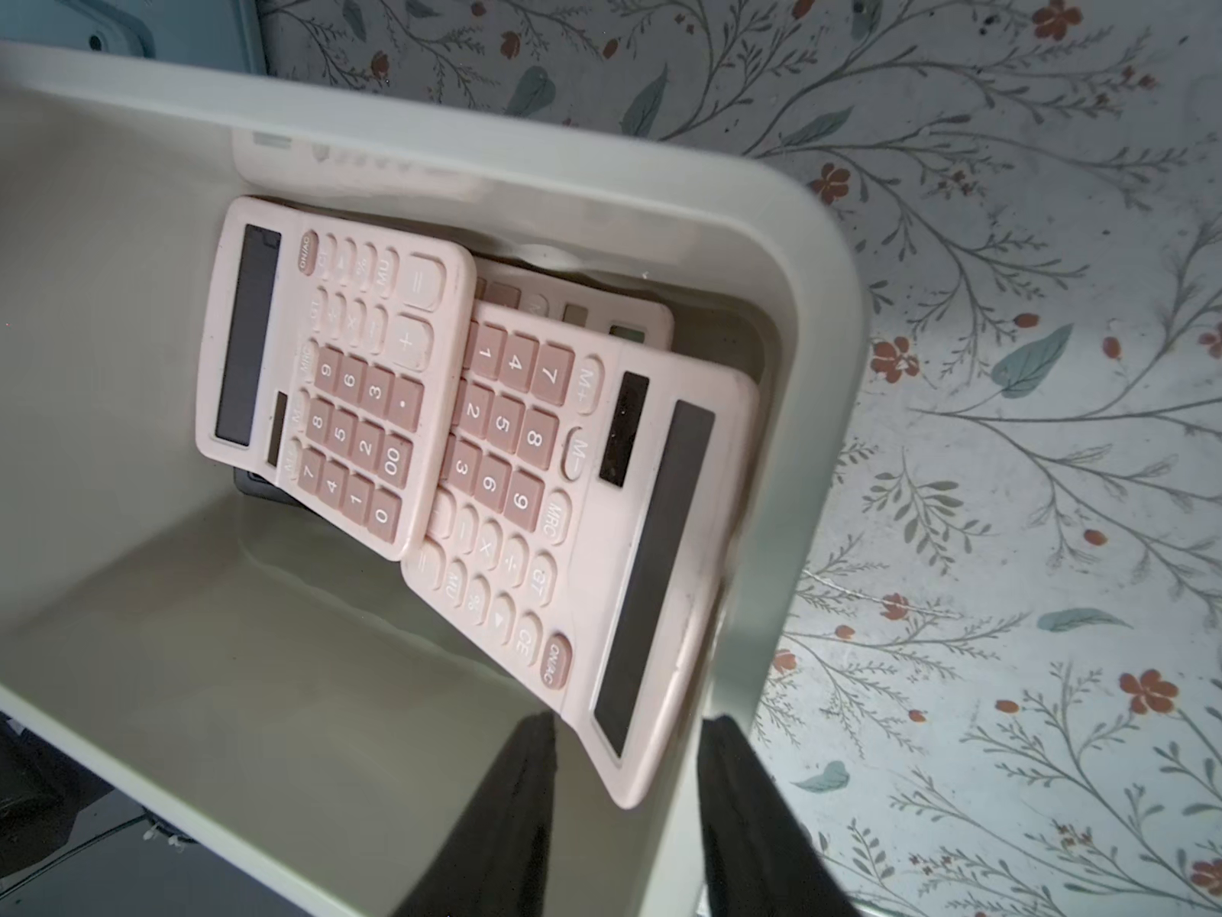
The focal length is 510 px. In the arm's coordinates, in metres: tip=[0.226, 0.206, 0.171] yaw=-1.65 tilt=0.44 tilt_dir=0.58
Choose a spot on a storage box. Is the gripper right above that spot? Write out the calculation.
Storage box: pixel (823, 262)
Where the gripper would land: (686, 614)
Gap right in the image ~ 0.032 m
Gap up in the image ~ 0.083 m
Image right, in the arm's axes = (cos(yaw), sin(yaw)) = (cos(-1.65), sin(-1.65)) = (-0.079, -0.997)
Image up, in the arm's axes = (-sin(yaw), cos(yaw)) = (0.997, -0.079)
Move = gap right * image right + gap up * image up = 0.032 * (-0.079, -0.997) + 0.083 * (0.997, -0.079) = (0.080, -0.038) m
Goal = tip + move = (0.226, 0.206) + (0.080, -0.038) = (0.306, 0.168) m
Distance to move = sqrt(0.080**2 + (-0.038)**2) = 0.089 m
Lined up (within 0.02 m)? 0.089 >= 0.02, so no
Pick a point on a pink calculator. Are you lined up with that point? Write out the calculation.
Pink calculator: pixel (332, 383)
Where the gripper would land: (686, 614)
Gap right in the image ~ -0.156 m
Gap up in the image ~ 0.060 m
Image right, in the arm's axes = (cos(yaw), sin(yaw)) = (cos(-1.65), sin(-1.65)) = (-0.079, -0.997)
Image up, in the arm's axes = (-sin(yaw), cos(yaw)) = (0.997, -0.079)
Move = gap right * image right + gap up * image up = -0.156 * (-0.079, -0.997) + 0.060 * (0.997, -0.079) = (0.072, 0.151) m
Goal = tip + move = (0.226, 0.206) + (0.072, 0.151) = (0.298, 0.357) m
Distance to move = sqrt(0.072**2 + 0.151**2) = 0.167 m
Lined up (within 0.02 m)? 0.167 >= 0.02, so no
